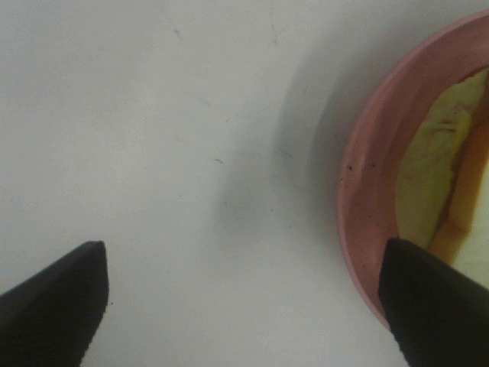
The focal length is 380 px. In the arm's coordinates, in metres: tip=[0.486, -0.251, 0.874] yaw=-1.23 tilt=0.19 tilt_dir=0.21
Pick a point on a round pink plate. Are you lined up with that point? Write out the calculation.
Round pink plate: pixel (455, 53)
Where the gripper would land: (235, 183)
Offset right in the picture ≈ 0.125 m
Offset up in the picture ≈ 0.079 m
Picture right, in the arm's axes = (cos(yaw), sin(yaw)) = (cos(-1.23), sin(-1.23)) = (0.334, -0.942)
Picture up, in the arm's axes = (-sin(yaw), cos(yaw)) = (0.942, 0.334)
Move = offset right · picture right + offset up · picture up = 0.125 · (0.334, -0.942) + 0.079 · (0.942, 0.334) = (0.116, -0.091) m
New position = tip + move = (0.486, -0.251) + (0.116, -0.091) = (0.602, -0.342) m
Length of the move = √(0.116² + (-0.091)²) = 0.147 m
Lined up (within 0.02 m)? 0.147 ≥ 0.02, so no
